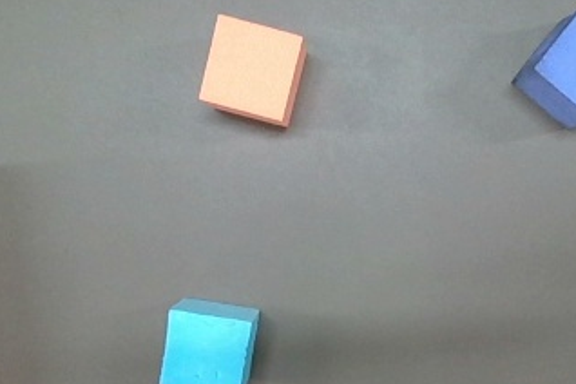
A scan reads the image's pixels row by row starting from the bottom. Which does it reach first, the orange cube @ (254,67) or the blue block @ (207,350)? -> The blue block
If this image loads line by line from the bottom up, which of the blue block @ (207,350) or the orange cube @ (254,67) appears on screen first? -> The blue block
